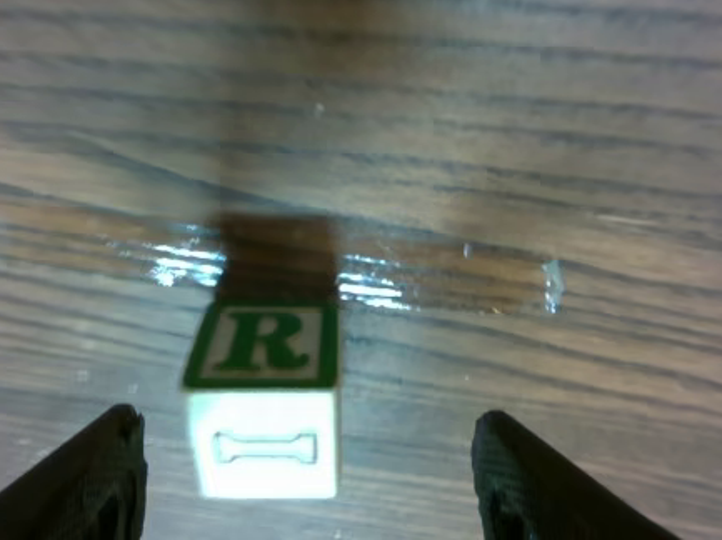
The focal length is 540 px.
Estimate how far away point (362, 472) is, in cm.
15.2
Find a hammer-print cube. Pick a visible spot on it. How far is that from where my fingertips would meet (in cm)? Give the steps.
Where the fingertips would meet: pixel (321, 436), depth ≈ 9.5 cm
Hammer-print cube: pixel (262, 367), depth ≈ 10.3 cm
Forward = object depth - fingertip depth = 10.3 - 9.5 = 0.8 cm
Right of the fingertips ≈ -1.1 cm
Down from the fingertips ≈ -1.0 cm
Distance = √(forward² + right² + down²) = √(0.8² + (-1.1)² + (-1.0)²) = 1.7 cm
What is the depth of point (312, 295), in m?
0.124
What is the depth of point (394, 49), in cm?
9.8
